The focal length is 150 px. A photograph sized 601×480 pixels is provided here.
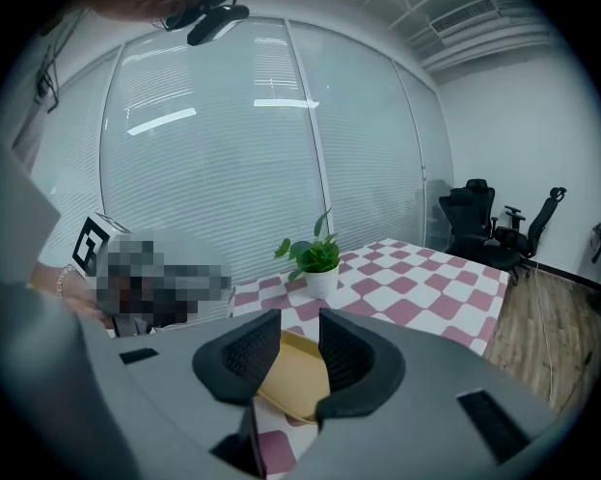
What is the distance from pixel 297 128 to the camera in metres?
0.597

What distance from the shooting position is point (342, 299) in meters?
0.376

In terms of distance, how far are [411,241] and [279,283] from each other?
1.223 m

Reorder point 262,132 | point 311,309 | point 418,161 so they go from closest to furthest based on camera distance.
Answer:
point 311,309 → point 262,132 → point 418,161

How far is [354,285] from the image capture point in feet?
1.389

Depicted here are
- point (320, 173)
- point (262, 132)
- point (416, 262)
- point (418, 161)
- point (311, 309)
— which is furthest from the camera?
point (418, 161)

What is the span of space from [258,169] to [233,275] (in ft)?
1.649

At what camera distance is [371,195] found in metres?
0.827

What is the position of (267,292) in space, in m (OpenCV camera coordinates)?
(-0.109, 0.175, 0.464)

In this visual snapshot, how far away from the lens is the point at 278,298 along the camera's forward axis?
42.7 cm

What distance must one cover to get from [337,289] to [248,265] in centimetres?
43.4

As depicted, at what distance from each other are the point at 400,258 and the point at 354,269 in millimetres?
202

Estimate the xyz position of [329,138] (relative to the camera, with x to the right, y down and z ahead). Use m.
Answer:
(0.151, -0.530, 0.654)

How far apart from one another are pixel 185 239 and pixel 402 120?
5.511 ft

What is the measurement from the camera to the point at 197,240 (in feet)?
1.850

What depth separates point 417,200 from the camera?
3.393 ft

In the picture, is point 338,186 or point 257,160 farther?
point 338,186

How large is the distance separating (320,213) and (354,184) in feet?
0.891

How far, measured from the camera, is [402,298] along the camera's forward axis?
32.0 centimetres

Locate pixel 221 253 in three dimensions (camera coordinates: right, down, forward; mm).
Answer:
(-359, 65, 613)

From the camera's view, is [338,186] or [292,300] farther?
[338,186]

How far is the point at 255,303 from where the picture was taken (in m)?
0.417

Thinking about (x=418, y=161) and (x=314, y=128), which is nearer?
(x=314, y=128)
